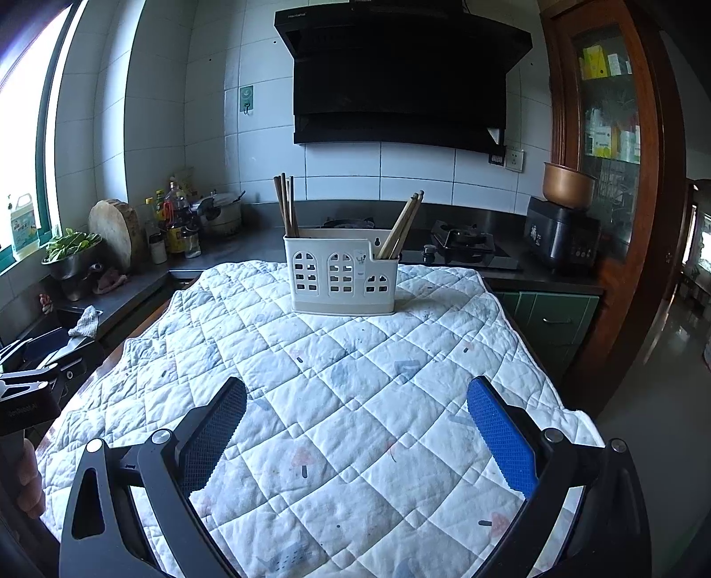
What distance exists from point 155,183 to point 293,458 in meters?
1.252

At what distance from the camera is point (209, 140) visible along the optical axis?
1028mm

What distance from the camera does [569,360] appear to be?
83.6cm

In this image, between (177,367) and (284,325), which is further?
(284,325)

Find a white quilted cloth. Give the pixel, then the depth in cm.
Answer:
[355, 355], 40.0 cm

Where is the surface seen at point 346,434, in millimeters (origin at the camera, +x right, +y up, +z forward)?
(-8, -144, 276)

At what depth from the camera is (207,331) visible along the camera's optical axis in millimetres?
443

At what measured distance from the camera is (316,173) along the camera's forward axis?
1.105 metres

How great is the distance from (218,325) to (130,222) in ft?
2.032

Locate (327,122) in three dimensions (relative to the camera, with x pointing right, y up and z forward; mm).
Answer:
(-110, 738, 940)

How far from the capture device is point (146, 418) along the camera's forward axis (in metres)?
0.262

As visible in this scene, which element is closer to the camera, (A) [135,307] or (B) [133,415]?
(B) [133,415]

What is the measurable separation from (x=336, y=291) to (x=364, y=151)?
2.788ft

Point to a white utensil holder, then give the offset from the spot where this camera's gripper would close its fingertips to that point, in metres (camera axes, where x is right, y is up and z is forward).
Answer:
[341, 275], offset (-0.022, 0.082, 0.330)

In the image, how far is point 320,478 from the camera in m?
0.227

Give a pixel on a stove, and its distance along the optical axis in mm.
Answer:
(461, 242), 903 mm

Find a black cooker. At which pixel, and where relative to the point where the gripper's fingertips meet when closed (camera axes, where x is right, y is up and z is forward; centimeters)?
(561,234), offset (69.5, 26.7, 57.3)

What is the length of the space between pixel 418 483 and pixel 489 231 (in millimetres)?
1189

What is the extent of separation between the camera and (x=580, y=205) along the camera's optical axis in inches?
26.24

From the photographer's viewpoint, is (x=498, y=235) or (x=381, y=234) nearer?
(x=381, y=234)

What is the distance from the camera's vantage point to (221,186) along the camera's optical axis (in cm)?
114.3
